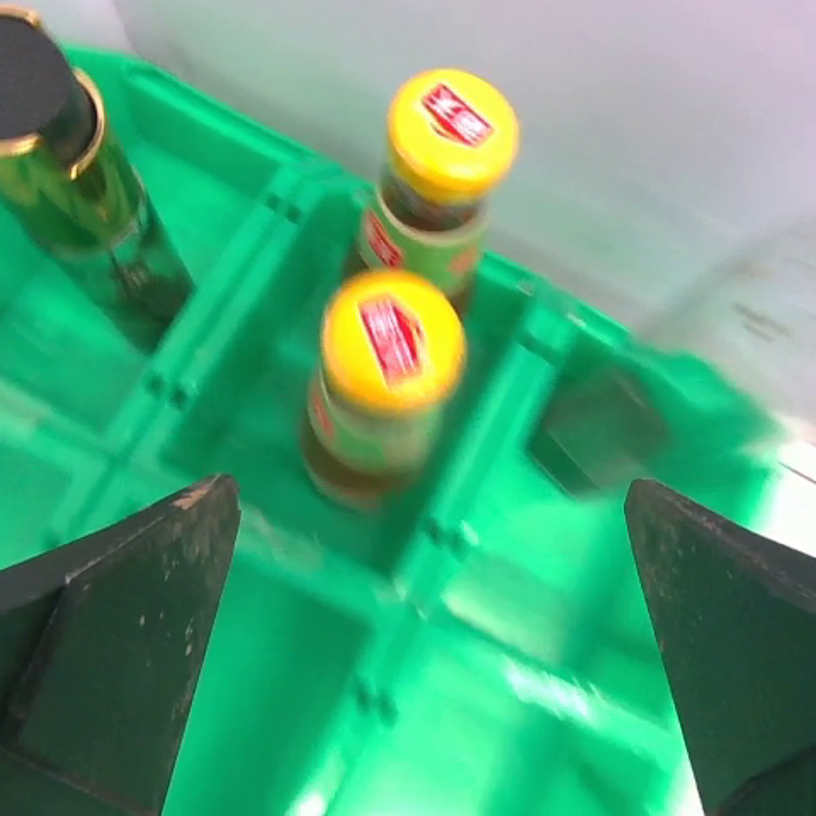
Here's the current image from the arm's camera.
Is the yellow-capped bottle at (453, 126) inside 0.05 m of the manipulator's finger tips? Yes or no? no
